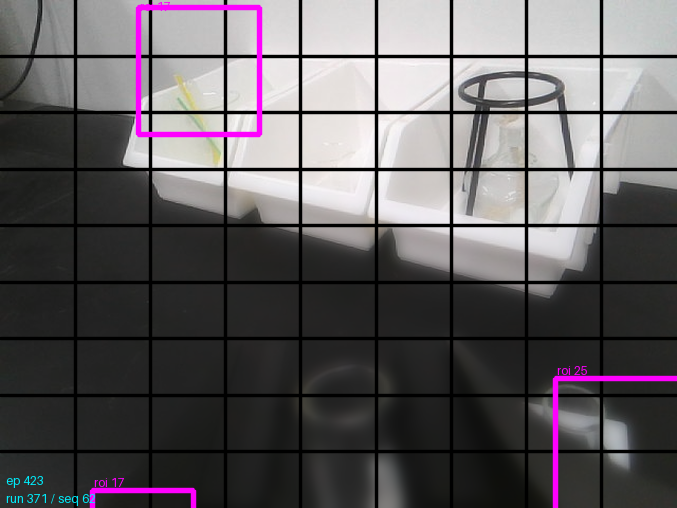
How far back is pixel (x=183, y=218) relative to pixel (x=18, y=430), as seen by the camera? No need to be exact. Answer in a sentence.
Taking pixel (x=18, y=430) as the reference, pixel (x=183, y=218) is farther away by 9 inches.
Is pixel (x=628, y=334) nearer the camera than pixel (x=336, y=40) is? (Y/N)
Y
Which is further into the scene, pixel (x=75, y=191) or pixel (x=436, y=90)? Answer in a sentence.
For pixel (x=75, y=191) versus pixel (x=436, y=90), the deeper object is pixel (x=75, y=191).
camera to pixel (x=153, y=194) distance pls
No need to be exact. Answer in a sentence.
Looking through the camera, pixel (x=153, y=194) is about 25 inches away.
